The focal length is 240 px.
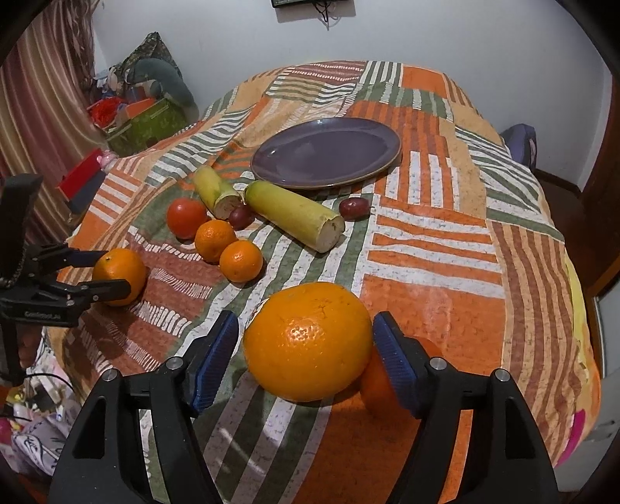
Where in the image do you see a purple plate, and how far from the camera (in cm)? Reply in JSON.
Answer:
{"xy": [326, 153], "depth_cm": 29.2}

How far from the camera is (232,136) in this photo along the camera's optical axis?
42.3 cm

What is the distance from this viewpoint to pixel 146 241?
249 millimetres

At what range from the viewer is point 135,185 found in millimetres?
349

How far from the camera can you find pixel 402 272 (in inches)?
6.45

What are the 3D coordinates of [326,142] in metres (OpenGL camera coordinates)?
(0.032, 0.161, -0.308)

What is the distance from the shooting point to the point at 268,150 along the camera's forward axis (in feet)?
1.049

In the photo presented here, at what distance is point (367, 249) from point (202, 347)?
0.140 m

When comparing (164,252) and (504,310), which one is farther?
(164,252)

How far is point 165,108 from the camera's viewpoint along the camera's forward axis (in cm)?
118.3

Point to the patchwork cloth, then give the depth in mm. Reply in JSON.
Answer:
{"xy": [446, 248], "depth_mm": 173}

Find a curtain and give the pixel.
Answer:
(43, 97)

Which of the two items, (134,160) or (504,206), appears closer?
(504,206)

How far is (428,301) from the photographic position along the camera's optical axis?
0.481 ft

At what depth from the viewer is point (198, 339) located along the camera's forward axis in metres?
0.088

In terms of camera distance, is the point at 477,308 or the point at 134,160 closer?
the point at 477,308

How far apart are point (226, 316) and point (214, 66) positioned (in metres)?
1.666

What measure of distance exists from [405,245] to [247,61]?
4.948 feet

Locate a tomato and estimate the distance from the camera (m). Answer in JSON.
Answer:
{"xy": [187, 217], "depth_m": 0.224}

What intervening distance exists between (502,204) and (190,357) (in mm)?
296

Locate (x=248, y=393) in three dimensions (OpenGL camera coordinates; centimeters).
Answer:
(-3.1, -7.7, -11.7)
